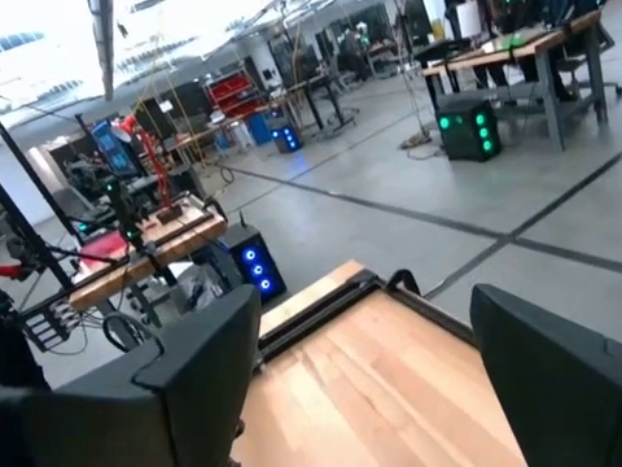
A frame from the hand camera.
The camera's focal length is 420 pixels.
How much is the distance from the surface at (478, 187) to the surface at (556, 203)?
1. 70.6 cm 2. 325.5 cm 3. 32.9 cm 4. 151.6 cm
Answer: 1.
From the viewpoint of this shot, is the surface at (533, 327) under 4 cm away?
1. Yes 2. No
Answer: 2.
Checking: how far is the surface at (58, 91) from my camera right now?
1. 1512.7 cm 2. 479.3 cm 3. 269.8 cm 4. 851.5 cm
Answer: 2.
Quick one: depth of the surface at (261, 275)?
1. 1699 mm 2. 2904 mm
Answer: 2.
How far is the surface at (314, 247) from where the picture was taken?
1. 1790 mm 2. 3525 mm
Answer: 2.
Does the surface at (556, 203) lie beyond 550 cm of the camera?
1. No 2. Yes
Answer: 1.
